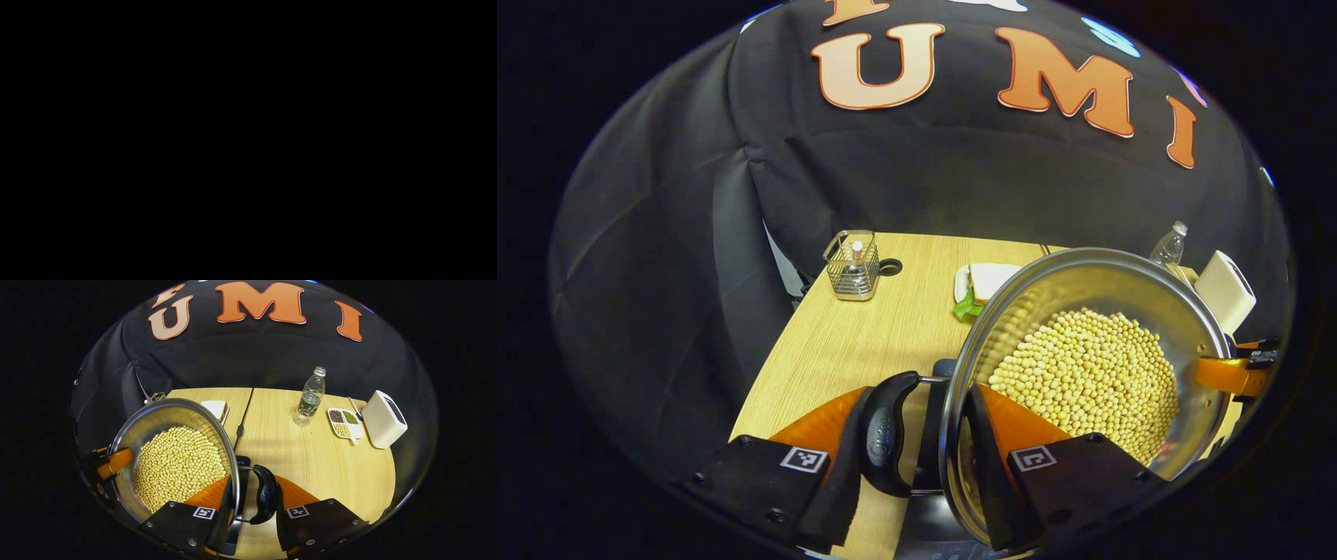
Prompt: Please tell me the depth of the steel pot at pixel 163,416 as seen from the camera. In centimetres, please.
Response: 21.3 cm.

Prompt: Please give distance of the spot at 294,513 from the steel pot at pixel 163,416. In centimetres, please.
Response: 26.3 cm.

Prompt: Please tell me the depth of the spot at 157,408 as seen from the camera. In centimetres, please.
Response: 19.7 cm.

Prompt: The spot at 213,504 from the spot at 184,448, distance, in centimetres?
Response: 15.2 cm.

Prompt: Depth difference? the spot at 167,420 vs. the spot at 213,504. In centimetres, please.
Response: 13.3 cm.

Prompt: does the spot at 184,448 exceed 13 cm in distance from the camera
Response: Yes.

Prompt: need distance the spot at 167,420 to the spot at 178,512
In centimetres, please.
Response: 21.0 cm.

